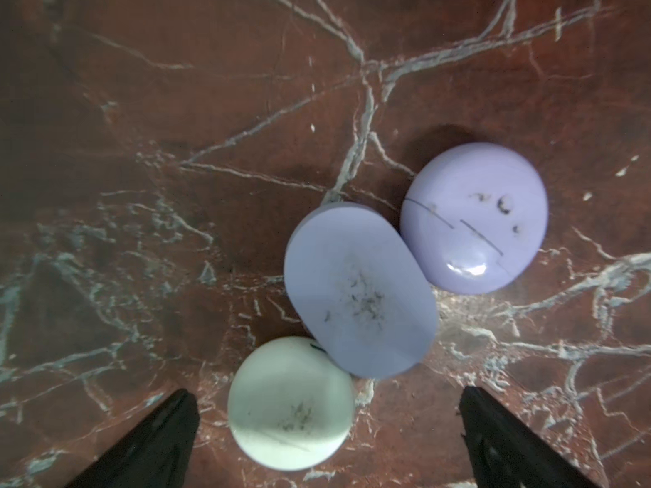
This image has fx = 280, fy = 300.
### Teleop check — nudging the hand 0.9 centimetres forward, would it still be short of the lilac oval case near (x=474, y=212)? Yes or no?
yes

### in gripper frame, up/down to the lilac oval case near (x=474, y=212)? Use cm.
up 5.6 centimetres

### Test item: indicate whether the lilac oval case near (x=474, y=212) is located left or right of the gripper.
right

